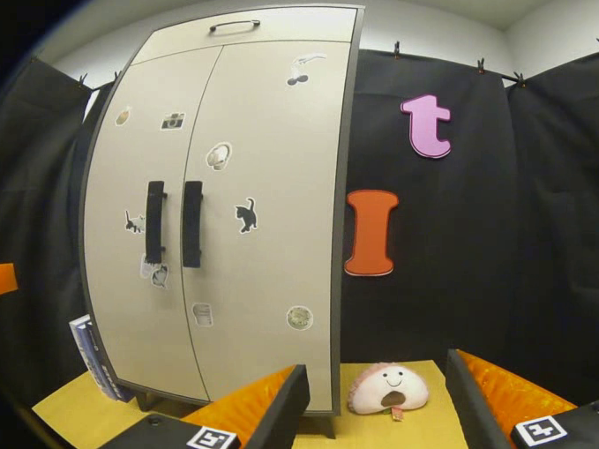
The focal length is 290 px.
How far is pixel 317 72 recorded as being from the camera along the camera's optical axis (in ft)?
1.483

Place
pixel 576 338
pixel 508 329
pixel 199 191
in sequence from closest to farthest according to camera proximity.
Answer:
pixel 199 191
pixel 576 338
pixel 508 329

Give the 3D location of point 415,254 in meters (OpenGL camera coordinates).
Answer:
(0.433, -0.127, -0.994)

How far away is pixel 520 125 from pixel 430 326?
3.431 feet

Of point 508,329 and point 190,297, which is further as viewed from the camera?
point 508,329

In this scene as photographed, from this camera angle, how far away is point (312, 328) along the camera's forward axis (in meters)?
0.460

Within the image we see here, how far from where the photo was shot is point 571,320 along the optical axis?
21.53 inches

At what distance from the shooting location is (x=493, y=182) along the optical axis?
947 millimetres

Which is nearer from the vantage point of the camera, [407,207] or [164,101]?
[164,101]

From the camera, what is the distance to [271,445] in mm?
75

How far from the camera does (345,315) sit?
1015 millimetres

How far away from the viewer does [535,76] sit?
27.93 inches

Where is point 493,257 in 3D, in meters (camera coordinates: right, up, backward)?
(0.776, -0.142, -0.937)

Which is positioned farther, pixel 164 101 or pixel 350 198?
pixel 350 198

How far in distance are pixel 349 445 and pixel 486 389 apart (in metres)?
0.641

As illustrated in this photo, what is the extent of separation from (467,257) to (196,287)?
38.59 inches

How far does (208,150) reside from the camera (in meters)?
0.468

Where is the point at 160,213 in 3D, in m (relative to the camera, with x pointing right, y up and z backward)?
(-0.237, 0.026, -0.438)

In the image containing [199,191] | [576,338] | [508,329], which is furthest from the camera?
[508,329]

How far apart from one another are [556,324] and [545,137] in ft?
2.645

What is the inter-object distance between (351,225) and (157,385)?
0.850m

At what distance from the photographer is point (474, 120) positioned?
38.55 inches

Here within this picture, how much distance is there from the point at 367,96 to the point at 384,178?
40.8cm
